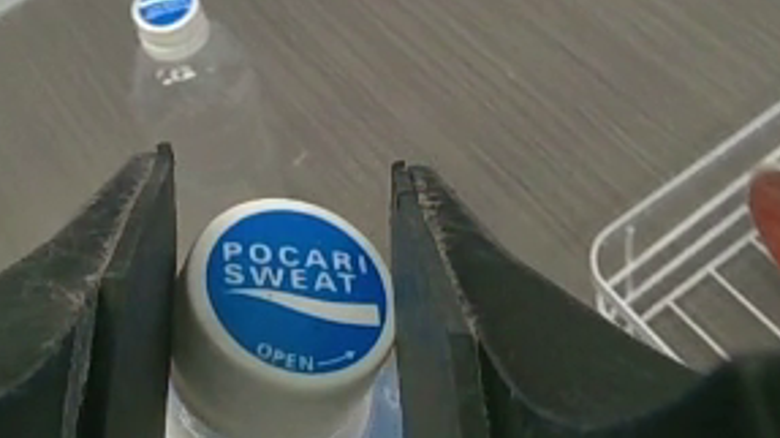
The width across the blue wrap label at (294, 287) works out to 24 millimetres.
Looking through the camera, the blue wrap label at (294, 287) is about 138 millimetres away.
